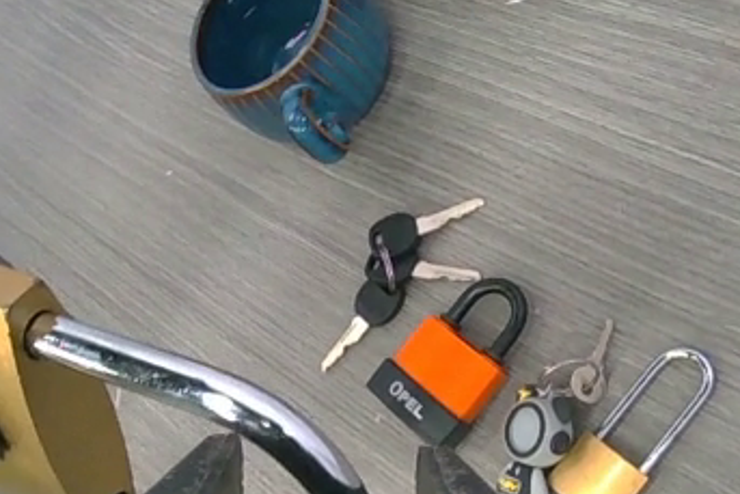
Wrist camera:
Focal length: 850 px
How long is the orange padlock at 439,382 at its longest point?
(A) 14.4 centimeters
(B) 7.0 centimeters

B

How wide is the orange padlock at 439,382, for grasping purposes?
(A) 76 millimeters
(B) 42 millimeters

B

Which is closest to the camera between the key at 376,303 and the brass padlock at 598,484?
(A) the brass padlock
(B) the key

A

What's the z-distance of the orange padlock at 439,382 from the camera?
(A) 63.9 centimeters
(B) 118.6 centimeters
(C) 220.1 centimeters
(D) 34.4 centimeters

D

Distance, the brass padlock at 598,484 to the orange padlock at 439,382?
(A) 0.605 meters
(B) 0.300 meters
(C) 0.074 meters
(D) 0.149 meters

C

